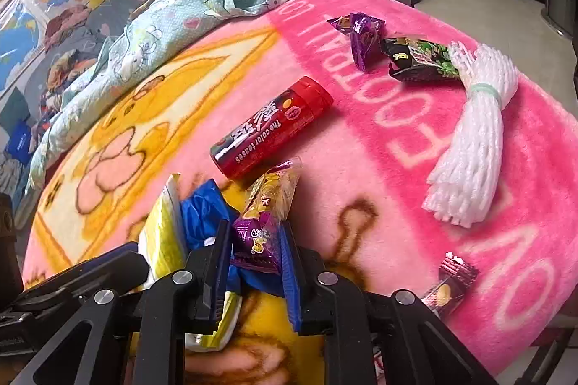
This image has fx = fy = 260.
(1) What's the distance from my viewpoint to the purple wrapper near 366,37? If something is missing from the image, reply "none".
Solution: The purple wrapper near 366,37 has a depth from the camera of 18.0 centimetres.
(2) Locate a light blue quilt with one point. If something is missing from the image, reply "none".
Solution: 172,16
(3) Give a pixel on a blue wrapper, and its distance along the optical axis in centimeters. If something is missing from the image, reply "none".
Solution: 202,214, 14.5 centimetres
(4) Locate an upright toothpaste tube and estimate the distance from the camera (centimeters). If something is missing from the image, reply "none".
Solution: none
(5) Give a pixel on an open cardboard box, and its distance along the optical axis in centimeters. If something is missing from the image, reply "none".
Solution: none
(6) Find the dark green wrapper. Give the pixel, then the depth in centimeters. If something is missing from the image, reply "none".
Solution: 416,57, 14.8 centimetres
